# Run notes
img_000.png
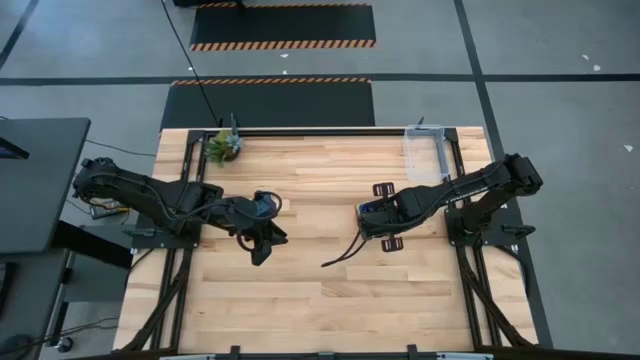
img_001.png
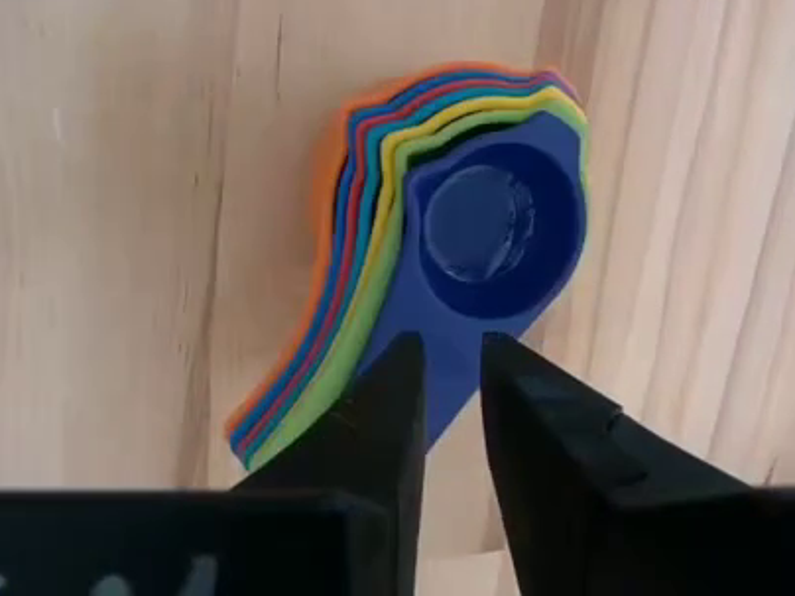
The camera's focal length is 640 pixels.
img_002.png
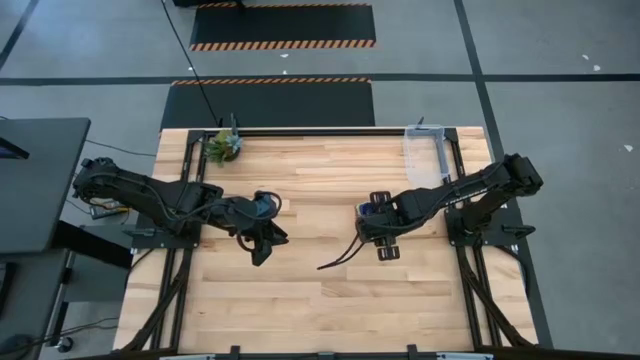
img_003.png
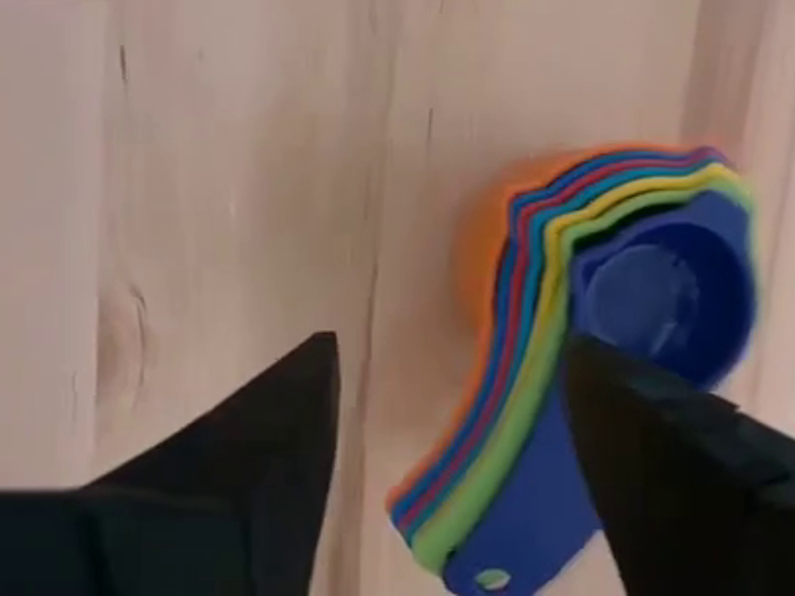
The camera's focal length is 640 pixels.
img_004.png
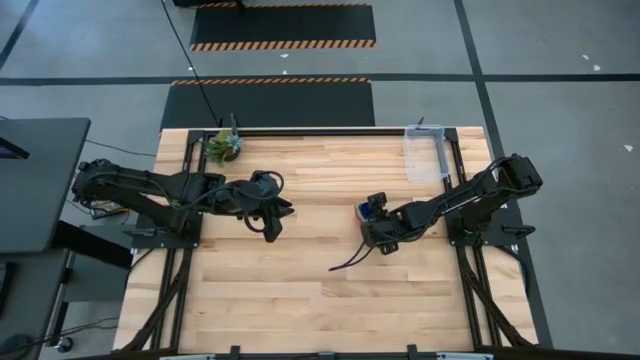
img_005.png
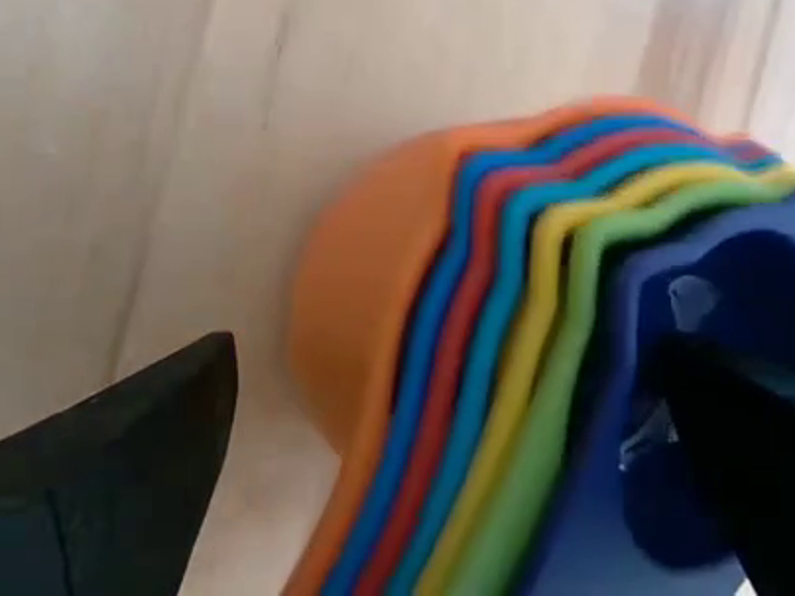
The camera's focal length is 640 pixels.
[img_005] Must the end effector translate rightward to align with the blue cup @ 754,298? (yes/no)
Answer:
Yes
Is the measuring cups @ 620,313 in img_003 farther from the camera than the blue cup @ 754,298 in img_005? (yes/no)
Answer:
Yes
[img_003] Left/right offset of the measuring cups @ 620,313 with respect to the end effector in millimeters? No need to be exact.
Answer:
51 mm right
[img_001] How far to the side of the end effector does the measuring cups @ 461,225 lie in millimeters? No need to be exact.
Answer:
7 mm right
